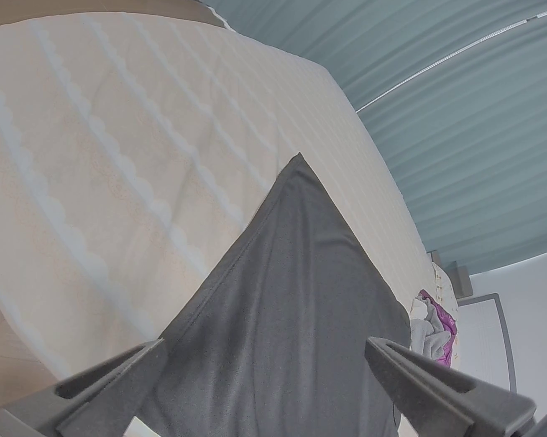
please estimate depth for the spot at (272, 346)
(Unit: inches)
8.6
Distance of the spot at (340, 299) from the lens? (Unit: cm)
34.1
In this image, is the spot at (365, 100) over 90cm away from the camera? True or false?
True.
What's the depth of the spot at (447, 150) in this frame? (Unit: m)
1.231
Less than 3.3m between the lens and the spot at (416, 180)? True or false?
True.
